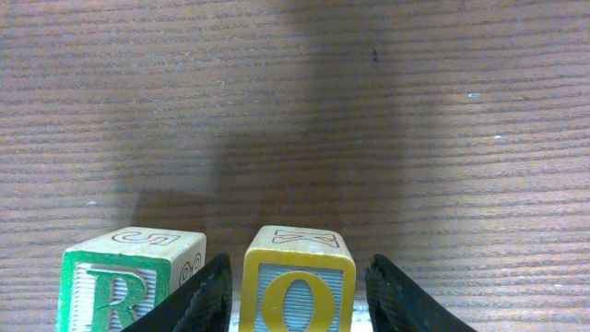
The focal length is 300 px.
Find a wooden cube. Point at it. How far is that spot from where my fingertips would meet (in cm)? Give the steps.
Where the fingertips would meet: at (294, 272), depth ≈ 9.5 cm
Wooden cube: at (300, 271), depth ≈ 7.6 cm
Forward = object depth - fingertip depth = 7.6 - 9.5 = -1.9 cm
Right of the fingertips ≈ 0.2 cm
Down from the fingertips ≈ -0.7 cm
Total distance = √(forward² + right² + down²) = √((-1.9)² + 0.2² + (-0.7)²) = 2.0 cm
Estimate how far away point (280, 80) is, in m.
0.11
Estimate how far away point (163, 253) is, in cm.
8.4
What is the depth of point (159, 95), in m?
0.11
